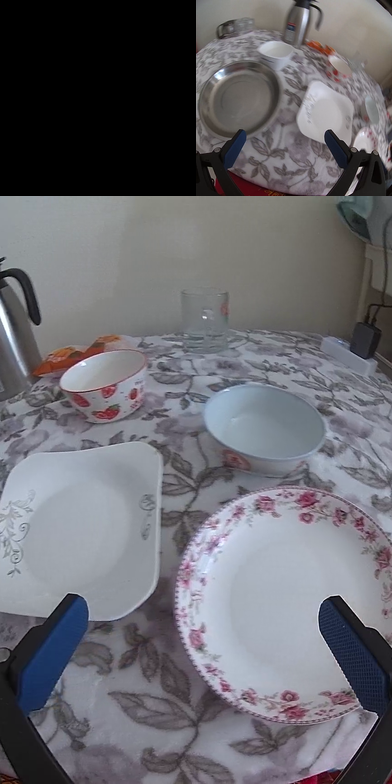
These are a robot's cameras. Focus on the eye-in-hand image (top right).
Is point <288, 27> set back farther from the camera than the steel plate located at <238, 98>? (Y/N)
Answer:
Y
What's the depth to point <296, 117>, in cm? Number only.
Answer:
22.9
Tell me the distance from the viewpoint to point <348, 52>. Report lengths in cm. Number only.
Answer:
51.2
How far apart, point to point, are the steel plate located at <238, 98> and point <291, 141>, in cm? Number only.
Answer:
17.6
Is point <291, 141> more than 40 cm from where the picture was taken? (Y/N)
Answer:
N
